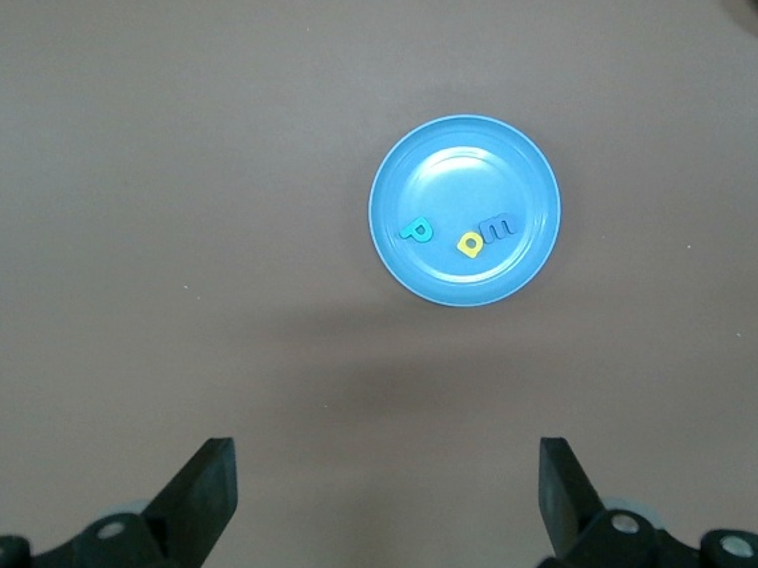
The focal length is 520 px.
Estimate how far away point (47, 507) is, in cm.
58.8
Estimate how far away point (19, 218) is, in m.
0.544
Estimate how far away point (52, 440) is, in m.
0.578
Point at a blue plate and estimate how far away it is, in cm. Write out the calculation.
Position in the image: (463, 212)
Edge pixels: (396, 278), (532, 143)
Size in the image = sqrt((532 - 396)**2 + (278 - 143)**2) = 192 px
Real size ~ 19.5 cm
Depth = focal length * real size / size in the image = 520 * 19.5 / 192 = 52.8 cm
